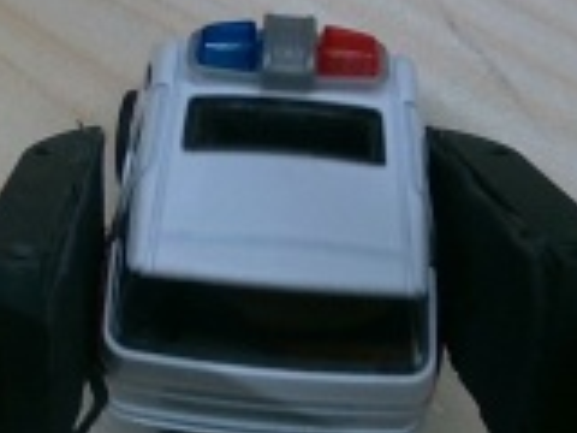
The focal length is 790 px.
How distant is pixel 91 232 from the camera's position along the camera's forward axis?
8.6cm

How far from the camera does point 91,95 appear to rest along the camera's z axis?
0.431 feet

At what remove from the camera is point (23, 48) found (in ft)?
0.433

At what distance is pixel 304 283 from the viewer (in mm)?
82

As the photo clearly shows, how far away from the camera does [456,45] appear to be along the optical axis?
0.138 meters

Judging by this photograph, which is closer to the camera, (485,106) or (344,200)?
(344,200)

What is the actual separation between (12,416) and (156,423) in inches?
0.75

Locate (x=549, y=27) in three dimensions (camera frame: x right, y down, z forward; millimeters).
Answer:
(45, -33, 140)

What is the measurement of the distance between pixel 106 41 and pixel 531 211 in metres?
0.081

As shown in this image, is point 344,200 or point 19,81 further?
point 19,81

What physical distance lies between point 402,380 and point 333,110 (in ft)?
0.101

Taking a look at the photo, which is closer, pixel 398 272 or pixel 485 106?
pixel 398 272

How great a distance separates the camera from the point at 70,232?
0.077 meters

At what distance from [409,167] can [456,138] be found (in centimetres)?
1.2

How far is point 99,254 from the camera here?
9.0cm

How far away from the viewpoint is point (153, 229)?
83mm

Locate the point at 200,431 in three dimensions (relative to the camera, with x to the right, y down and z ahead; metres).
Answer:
(-0.010, 0.023, 0.088)

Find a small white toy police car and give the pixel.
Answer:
(272, 229)
